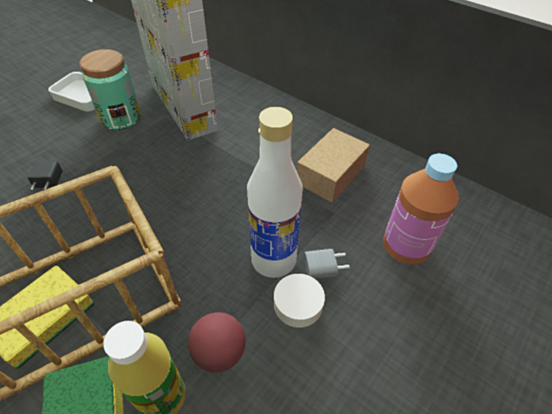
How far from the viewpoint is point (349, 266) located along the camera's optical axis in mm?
526

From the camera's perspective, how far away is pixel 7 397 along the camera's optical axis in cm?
42.6

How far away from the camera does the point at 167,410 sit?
1.316 feet

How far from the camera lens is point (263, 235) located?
46.4 centimetres

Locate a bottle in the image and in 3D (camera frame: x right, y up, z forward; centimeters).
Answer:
(144, 372), at (-10.7, -13.5, 33.5)

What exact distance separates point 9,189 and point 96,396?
15.21 inches

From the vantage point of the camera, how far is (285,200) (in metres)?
0.421

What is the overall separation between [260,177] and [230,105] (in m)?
0.396

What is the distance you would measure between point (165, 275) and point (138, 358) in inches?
4.87

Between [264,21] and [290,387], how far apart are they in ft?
2.611

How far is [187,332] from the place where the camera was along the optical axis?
0.479 metres

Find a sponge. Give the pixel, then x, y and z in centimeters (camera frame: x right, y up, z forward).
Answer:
(41,326), at (-26.0, -13.2, 45.4)

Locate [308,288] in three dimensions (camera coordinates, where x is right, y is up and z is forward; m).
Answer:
(0.039, -0.098, 0.494)

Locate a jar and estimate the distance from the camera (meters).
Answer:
(110, 88), 0.653 meters

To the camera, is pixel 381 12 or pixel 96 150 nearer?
pixel 96 150

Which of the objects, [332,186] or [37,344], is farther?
[332,186]

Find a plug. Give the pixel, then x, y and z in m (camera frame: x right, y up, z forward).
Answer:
(44,174), at (-0.344, 0.048, 0.610)

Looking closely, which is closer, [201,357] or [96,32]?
[201,357]

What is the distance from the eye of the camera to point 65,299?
0.377 metres

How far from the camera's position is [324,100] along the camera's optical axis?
38.01 inches

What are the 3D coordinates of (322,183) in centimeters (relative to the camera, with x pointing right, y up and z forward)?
(6.8, 3.4, 59.9)
